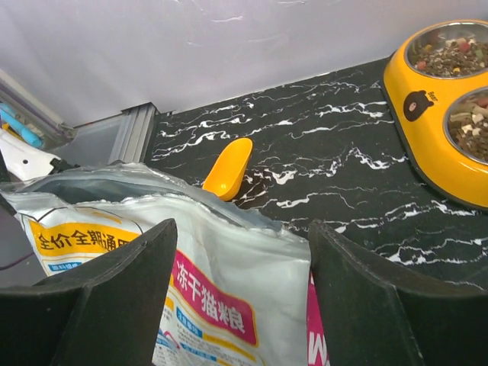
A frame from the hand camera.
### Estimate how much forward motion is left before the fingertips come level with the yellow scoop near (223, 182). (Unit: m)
0.242

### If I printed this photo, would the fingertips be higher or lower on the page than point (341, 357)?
Higher

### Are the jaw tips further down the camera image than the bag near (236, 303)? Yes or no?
No

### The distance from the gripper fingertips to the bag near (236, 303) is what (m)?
0.043

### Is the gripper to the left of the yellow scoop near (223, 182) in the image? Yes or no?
No

